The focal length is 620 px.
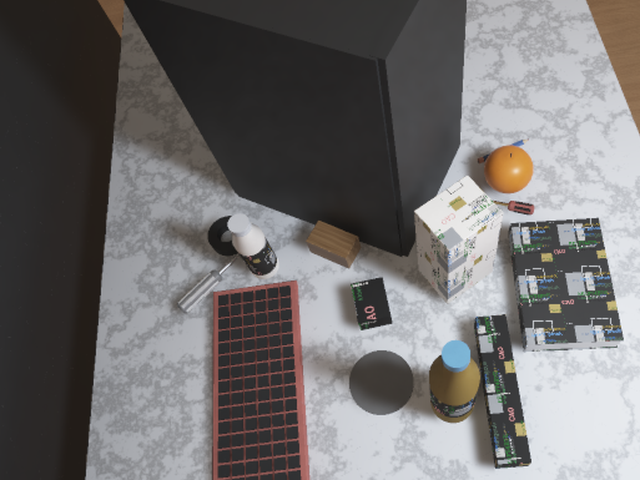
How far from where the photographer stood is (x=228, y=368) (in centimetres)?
89.9

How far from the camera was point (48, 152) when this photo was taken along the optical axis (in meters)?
1.08

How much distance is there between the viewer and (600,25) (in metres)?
1.86

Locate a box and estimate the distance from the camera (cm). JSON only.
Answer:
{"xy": [371, 303], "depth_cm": 88.5}

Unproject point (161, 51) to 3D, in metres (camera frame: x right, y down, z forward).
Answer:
(-0.186, -0.222, 0.745)

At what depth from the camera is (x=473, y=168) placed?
996 mm

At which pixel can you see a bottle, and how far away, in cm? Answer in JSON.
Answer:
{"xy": [453, 383], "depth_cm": 67.8}

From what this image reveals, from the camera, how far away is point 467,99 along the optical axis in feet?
3.48

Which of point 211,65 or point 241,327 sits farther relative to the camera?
point 241,327

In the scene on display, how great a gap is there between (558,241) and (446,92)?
0.28 m

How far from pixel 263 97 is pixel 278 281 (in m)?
0.33

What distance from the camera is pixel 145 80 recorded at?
1.21m

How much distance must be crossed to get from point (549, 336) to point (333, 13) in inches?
20.07

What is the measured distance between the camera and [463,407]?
73.7 cm

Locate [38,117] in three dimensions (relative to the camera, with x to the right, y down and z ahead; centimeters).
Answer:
(-46.8, -20.4, 106.9)

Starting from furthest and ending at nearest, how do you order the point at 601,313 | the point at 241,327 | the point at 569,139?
the point at 569,139 > the point at 241,327 > the point at 601,313

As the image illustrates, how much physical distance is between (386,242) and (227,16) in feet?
1.39

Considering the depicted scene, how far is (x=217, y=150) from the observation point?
921mm

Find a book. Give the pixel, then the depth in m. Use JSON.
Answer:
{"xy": [563, 286], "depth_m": 0.846}

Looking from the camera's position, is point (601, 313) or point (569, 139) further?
point (569, 139)

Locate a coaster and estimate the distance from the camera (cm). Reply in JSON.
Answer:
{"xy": [381, 382], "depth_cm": 86.3}
